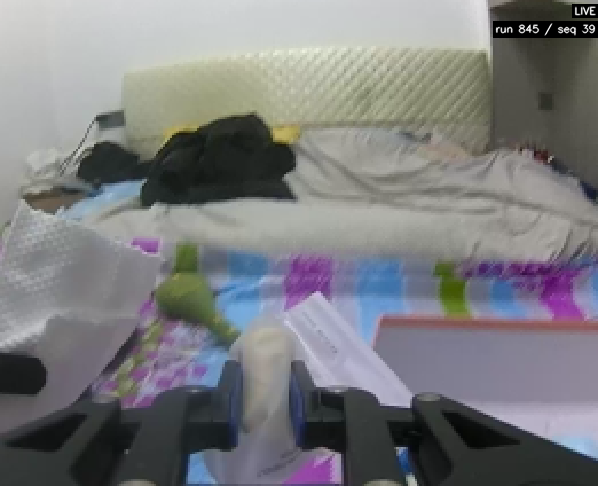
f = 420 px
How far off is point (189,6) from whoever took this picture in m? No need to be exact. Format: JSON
{"estimate_m": 1.9}
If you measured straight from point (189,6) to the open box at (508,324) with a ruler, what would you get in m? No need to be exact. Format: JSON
{"estimate_m": 2.1}
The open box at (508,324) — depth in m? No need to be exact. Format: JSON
{"estimate_m": 0.4}
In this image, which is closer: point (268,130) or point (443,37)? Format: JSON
{"estimate": "point (268,130)"}
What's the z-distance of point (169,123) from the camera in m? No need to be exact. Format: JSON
{"estimate_m": 2.0}
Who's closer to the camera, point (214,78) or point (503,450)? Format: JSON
{"estimate": "point (503,450)"}
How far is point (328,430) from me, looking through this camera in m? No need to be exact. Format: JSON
{"estimate_m": 0.1}
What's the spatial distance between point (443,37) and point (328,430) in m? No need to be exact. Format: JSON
{"estimate_m": 2.2}
